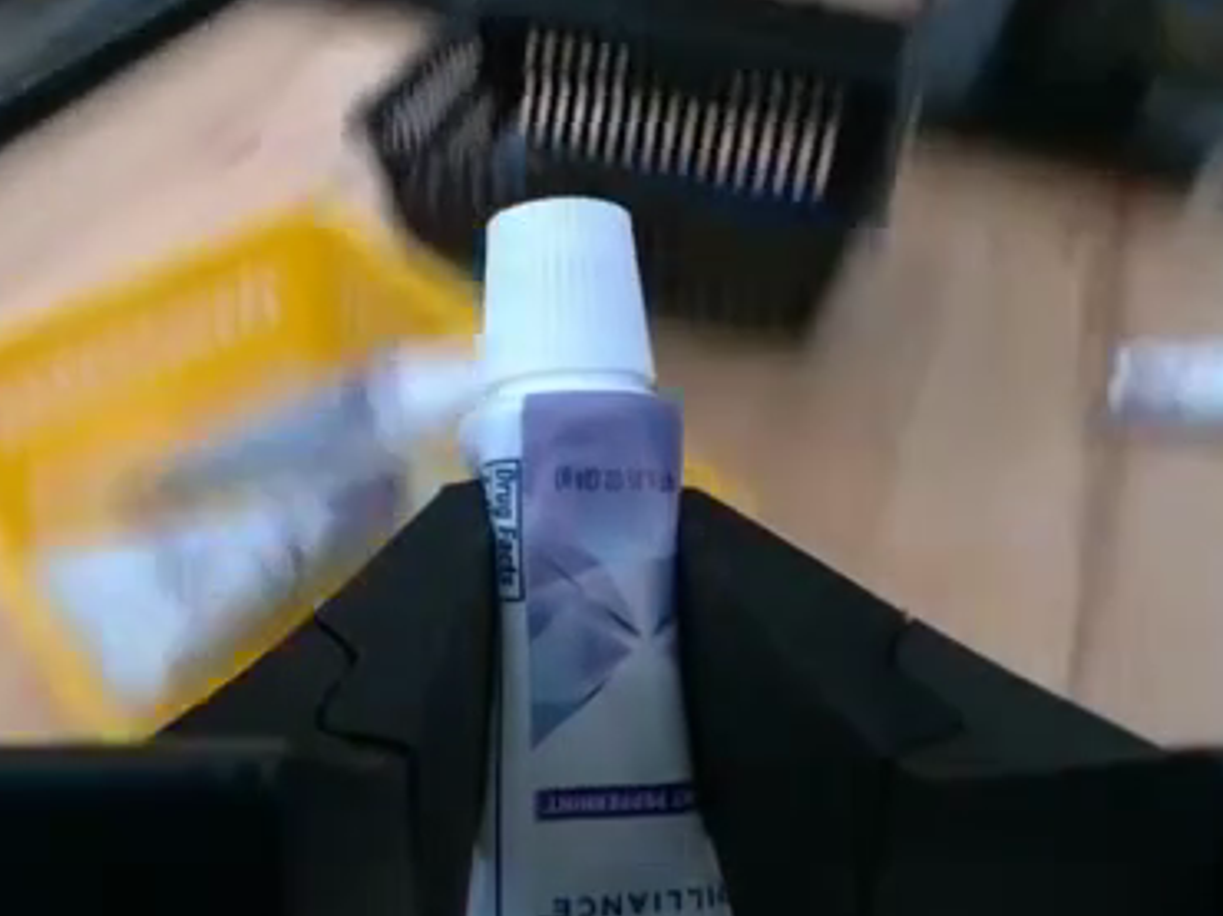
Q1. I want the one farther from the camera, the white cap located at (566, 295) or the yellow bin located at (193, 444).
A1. yellow bin

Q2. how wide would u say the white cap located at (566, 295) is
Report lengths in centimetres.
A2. 1.6

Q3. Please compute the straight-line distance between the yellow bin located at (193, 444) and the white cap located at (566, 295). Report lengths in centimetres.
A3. 14.9

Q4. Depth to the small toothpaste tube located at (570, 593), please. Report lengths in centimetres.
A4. 8.8

